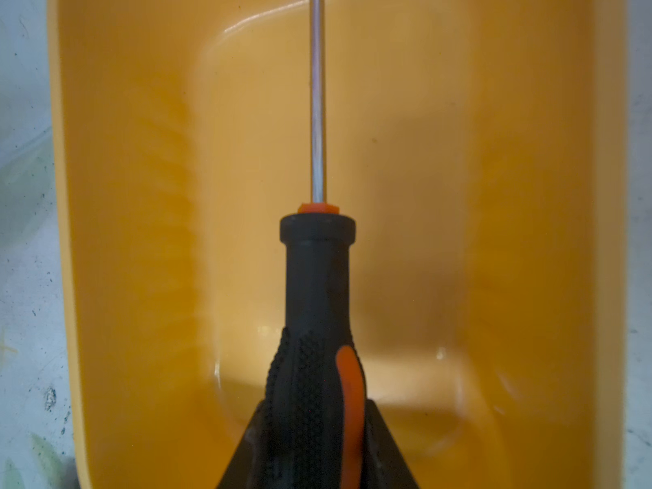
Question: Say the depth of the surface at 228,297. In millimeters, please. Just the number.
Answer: 150

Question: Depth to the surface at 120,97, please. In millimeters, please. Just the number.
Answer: 114

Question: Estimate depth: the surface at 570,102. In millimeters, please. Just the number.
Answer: 67

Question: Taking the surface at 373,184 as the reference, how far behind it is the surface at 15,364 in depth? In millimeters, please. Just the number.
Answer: 67

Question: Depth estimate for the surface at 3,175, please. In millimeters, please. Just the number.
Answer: 201

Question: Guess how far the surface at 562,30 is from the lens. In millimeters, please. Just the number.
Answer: 69

